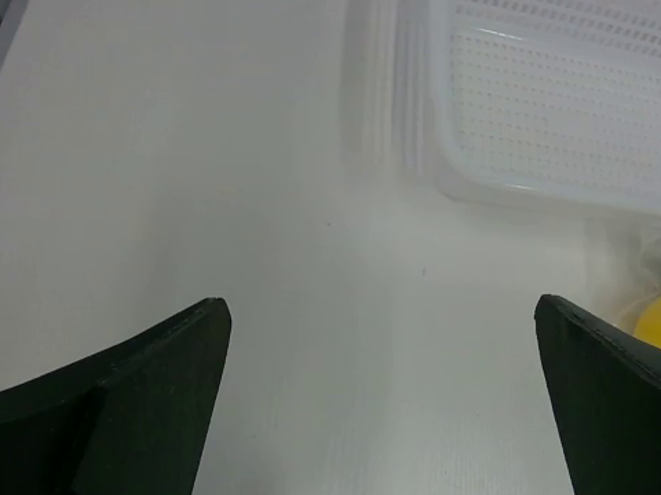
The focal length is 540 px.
The distance between the camera and the spot at pixel (33, 72) comes out to 17.2 inches.
Between the spot at pixel (636, 454) and the spot at pixel (145, 289), the one that comes first in depth is the spot at pixel (636, 454).
Straight-line distance, the spot at pixel (309, 209) to the spot at pixel (33, 72): 9.5 inches.
In this image, the depth of the spot at pixel (236, 371) is roughly 15.1 inches.
The 3D distance between the spot at pixel (554, 425) and the spot at pixel (236, 371) comes to 9.7 inches.
From the viewpoint of this photo, the spot at pixel (554, 425) is 15.9 inches away.
